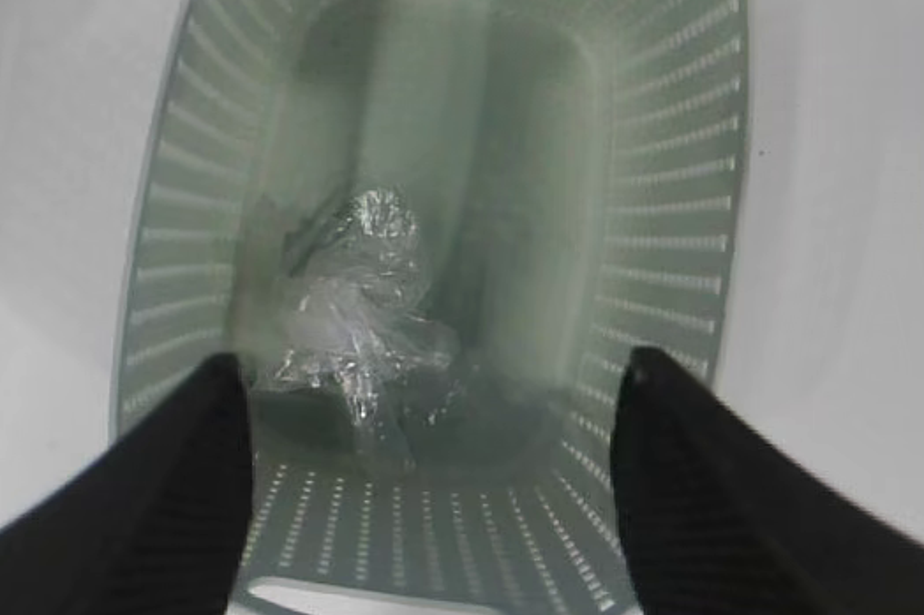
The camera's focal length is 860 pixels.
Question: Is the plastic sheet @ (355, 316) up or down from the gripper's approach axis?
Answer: For pointing at the plastic sheet @ (355, 316), the required vertical shift in the tool frame is down.

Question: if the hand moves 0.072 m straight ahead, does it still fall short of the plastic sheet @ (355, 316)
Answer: yes

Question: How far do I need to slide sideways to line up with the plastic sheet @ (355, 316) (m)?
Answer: The side-to-side move that centers the gripper on the plastic sheet @ (355, 316) is 0.02 m to the left.

